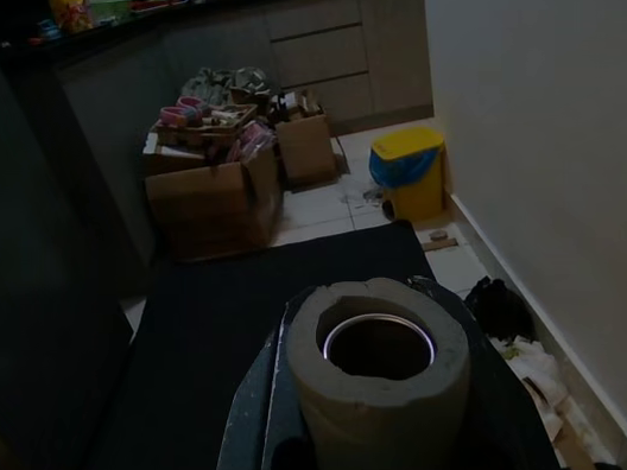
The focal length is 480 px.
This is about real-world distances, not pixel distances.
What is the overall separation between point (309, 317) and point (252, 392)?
13 millimetres

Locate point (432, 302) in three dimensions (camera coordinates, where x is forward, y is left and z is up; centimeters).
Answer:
(7.6, -1.9, -1.0)

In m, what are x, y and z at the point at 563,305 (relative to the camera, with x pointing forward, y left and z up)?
(0.952, -0.498, -0.141)

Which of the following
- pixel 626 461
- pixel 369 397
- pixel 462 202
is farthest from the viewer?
pixel 462 202

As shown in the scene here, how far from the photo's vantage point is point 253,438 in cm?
6.6

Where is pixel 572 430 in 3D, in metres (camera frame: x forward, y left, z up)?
(0.907, -0.488, -0.367)

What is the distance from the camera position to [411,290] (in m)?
0.08

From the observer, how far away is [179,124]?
1.66 metres

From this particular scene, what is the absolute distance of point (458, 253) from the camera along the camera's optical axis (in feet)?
4.82

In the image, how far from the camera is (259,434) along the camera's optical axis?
66 mm

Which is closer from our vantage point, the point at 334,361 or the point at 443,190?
the point at 334,361

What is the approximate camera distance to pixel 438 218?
165.5 cm

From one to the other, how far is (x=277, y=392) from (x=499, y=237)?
4.163ft

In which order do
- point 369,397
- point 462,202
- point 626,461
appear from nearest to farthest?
point 369,397 < point 626,461 < point 462,202

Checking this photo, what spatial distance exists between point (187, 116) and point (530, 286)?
47.70 inches

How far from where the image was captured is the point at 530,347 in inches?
40.07

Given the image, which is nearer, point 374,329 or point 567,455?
point 374,329

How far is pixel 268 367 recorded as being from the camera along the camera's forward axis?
2.85 inches

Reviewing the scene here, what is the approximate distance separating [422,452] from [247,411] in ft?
0.08

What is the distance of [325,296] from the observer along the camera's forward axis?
0.08 meters
